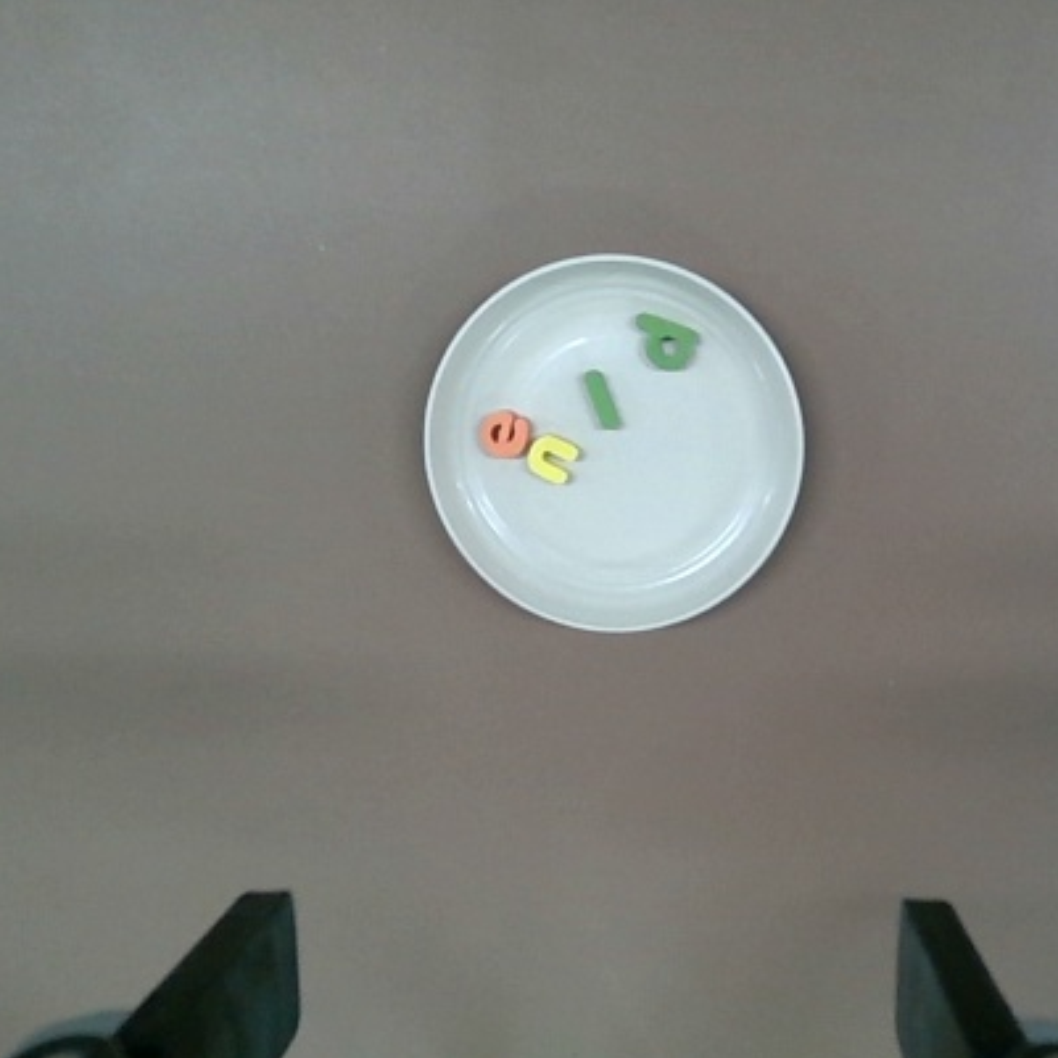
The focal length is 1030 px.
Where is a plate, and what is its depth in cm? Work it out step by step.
Position in the image: (671, 507)
Edge pixels: (426, 444), (803, 444)
Size in the image = 803 − 426 = 377 px
Physical size ≈ 19.7 cm
Distance from the camera = focal length × physical size ÷ size in the image = 1030 × 19.7 ÷ 377 = 53.8 cm
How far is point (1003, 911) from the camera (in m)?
0.618
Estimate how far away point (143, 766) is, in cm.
61.3
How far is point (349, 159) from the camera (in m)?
0.525
